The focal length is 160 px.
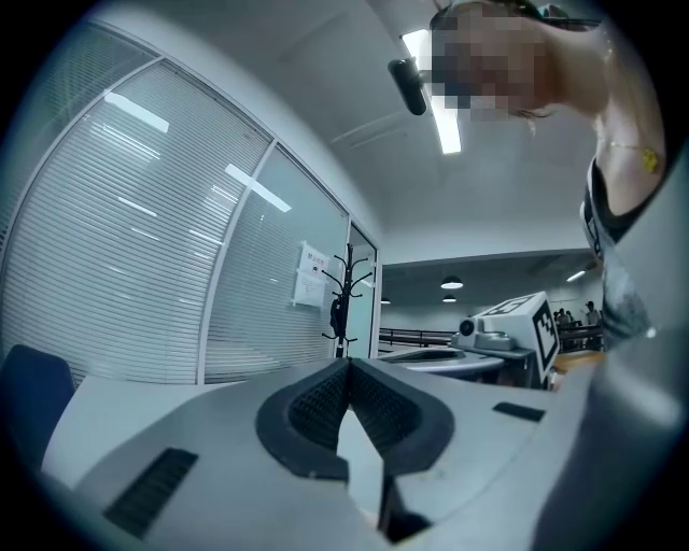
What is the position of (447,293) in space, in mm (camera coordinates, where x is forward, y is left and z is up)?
(3533, -2466, -452)

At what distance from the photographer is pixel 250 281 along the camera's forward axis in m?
0.83

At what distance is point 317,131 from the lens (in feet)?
4.24

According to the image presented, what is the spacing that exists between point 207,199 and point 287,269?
2.066 feet

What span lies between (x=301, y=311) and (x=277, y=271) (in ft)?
1.13

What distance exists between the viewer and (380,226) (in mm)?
2475

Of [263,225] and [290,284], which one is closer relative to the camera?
[263,225]

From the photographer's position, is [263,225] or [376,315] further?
[376,315]

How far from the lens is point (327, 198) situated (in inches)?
56.87

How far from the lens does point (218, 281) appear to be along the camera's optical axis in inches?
26.56

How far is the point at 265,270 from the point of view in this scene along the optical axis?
0.92 meters

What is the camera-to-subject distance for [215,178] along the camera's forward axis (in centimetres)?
65.0

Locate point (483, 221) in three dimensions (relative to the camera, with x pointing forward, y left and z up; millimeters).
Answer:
(1869, -2009, 775)

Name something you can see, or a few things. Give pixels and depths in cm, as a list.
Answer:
- coat stand [347,296]: 114.6 cm

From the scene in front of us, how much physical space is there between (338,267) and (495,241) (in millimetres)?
2138

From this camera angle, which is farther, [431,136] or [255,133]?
[431,136]

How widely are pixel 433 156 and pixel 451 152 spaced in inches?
28.32

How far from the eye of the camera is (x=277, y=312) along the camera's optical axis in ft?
3.18
